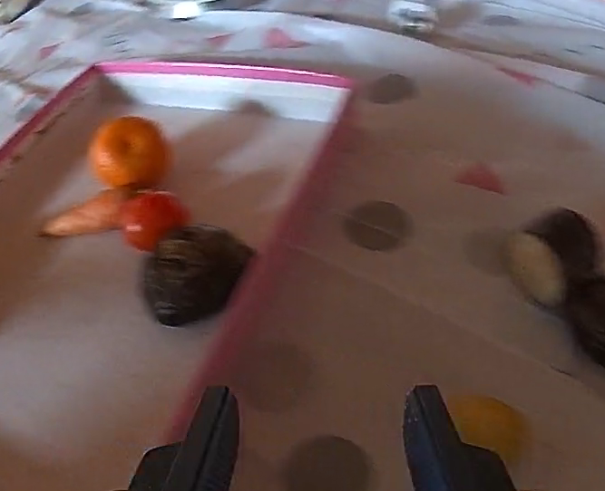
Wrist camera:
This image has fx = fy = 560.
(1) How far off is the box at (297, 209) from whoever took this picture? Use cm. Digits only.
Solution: 23.7
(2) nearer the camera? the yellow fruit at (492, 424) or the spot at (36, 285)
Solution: yellow fruit at (492, 424)
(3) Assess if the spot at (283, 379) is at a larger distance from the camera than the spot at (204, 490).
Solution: Yes
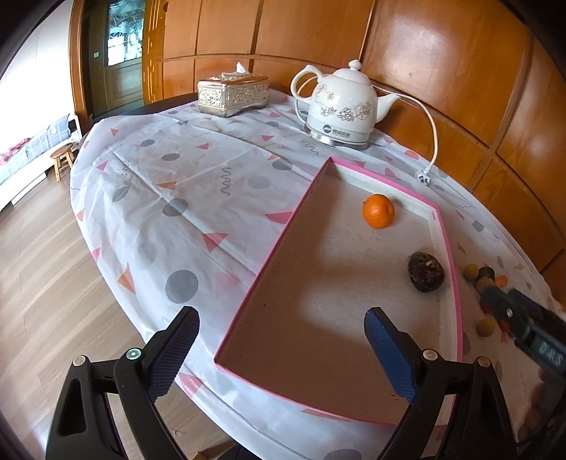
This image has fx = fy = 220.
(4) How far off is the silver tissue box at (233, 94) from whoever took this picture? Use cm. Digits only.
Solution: 41.8
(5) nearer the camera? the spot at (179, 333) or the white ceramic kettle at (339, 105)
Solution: spot at (179, 333)
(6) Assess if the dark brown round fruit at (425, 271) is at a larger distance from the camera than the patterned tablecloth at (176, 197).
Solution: No
